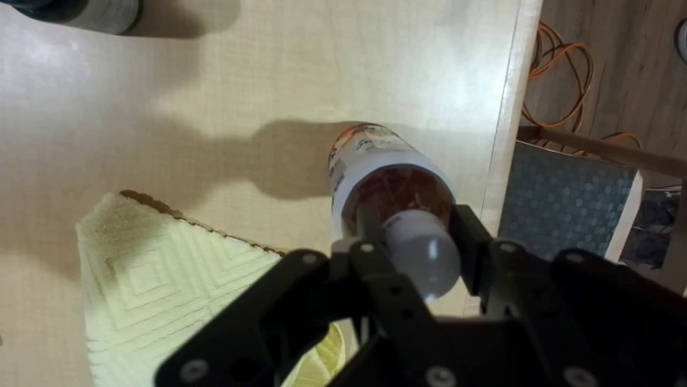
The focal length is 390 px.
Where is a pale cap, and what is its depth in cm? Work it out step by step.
Pixel: (424, 252)
Opposite edges: (397, 213), (449, 291)
Size in the image = √((449 - 397)² + (291 - 213)²) = 94 px
Actual size ≈ 3.7 cm
Distance = focal length · actual size / size in the image = 390 · 3.7 / 94 = 15.4 cm
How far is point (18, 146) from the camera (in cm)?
32.8
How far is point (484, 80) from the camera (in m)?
0.339
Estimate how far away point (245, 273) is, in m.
0.350
